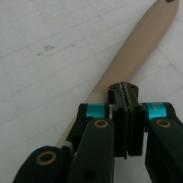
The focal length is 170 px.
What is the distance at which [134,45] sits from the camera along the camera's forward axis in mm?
102

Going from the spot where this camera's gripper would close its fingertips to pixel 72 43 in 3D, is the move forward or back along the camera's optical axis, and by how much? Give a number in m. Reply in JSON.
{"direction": "forward", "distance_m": 0.032}

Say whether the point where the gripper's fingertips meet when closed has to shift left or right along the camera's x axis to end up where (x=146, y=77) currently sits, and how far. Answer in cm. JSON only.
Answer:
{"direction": "right", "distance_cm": 2.4}

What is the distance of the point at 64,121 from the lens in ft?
0.375

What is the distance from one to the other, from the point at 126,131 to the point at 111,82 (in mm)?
33

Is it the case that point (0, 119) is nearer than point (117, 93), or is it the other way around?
point (117, 93)

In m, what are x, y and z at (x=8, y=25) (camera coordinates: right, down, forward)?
(-0.079, -0.062, 0.162)

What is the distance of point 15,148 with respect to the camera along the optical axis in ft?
0.364

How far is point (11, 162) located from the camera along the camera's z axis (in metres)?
0.108

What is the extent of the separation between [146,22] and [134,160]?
9.5cm

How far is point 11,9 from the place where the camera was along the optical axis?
172mm

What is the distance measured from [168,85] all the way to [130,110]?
0.059 metres

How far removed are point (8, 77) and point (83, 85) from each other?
0.199ft

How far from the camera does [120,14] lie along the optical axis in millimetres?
152

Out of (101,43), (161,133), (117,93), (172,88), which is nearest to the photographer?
(161,133)

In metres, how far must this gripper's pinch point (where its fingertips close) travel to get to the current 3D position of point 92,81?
0.026

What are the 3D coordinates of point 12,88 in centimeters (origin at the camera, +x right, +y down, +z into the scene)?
(-6.0, -0.2, 13.1)

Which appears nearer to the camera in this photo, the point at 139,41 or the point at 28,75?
the point at 139,41

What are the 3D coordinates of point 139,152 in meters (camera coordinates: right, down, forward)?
(0.022, 0.028, 0.074)

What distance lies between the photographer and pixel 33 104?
0.403ft

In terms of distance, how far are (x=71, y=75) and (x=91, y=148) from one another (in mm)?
81

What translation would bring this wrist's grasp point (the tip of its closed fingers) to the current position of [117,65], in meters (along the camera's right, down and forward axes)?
(-0.002, -0.022, -0.014)

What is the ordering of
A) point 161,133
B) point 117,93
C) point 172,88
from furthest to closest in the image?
point 172,88
point 117,93
point 161,133

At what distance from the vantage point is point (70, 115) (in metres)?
0.116

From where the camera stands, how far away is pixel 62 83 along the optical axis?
127mm
